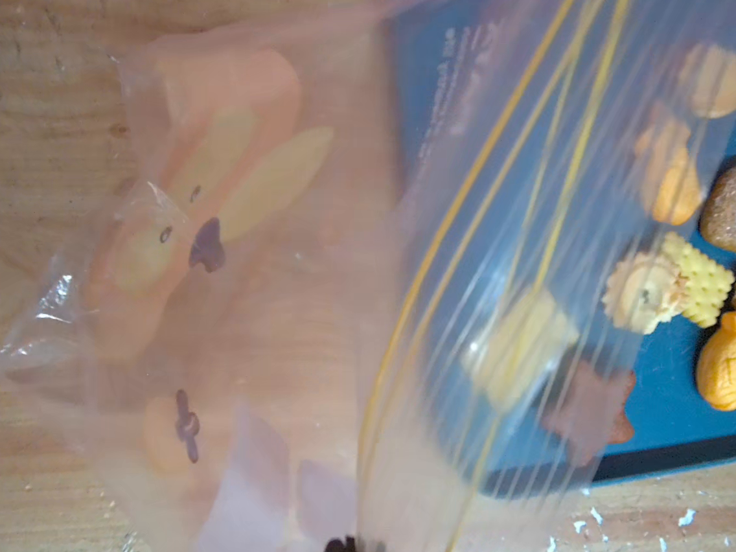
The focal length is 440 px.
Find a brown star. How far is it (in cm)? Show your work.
Pixel: (589, 446)
Opposite edges: (571, 450), (624, 372)
Size in pixels = √((624 − 571)² + (450 − 372)²) = 94 px
Real size ≈ 4.7 cm
Distance = focal length × real size / size in pixels = 440 × 4.7 / 94 = 22.0 cm
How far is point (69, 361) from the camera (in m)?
0.199
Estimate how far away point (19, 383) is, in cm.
19.5
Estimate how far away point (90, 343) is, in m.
0.199
